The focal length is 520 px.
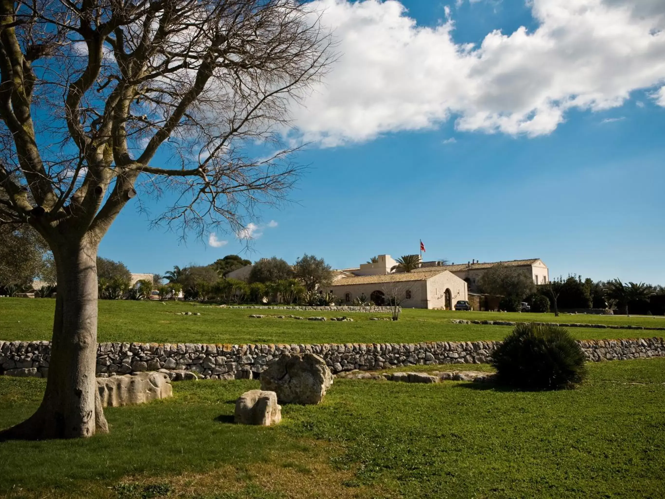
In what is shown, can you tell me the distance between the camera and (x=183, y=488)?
5562 mm

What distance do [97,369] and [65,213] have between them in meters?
7.17

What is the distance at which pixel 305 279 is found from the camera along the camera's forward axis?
6840cm

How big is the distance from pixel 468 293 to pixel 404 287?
14553 millimetres

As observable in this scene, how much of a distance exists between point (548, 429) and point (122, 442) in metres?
6.19

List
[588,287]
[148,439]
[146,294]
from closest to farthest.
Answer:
[148,439], [146,294], [588,287]

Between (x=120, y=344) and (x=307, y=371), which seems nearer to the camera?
(x=307, y=371)

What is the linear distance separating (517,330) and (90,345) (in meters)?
10.1

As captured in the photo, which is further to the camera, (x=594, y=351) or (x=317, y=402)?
(x=594, y=351)

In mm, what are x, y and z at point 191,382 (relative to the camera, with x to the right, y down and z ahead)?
(-3404, 3217, 12545)

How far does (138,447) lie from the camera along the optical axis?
686 cm

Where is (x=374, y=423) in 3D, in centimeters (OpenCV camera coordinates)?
(67, 279, 836)

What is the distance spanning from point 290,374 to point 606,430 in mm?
5369

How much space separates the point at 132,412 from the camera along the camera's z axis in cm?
888

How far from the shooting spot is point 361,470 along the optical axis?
6.22 metres

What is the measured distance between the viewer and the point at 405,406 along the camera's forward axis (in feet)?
32.3

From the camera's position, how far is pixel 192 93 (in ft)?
26.5

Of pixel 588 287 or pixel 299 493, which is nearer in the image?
pixel 299 493

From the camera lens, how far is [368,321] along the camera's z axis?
99.1 feet

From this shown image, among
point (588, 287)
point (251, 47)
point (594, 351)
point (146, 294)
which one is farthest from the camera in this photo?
point (588, 287)

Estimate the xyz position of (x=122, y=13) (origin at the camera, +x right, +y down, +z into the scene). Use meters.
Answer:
(-2.85, -3.21, 7.04)

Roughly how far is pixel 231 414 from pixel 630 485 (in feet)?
19.8

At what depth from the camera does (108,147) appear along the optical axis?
801 centimetres
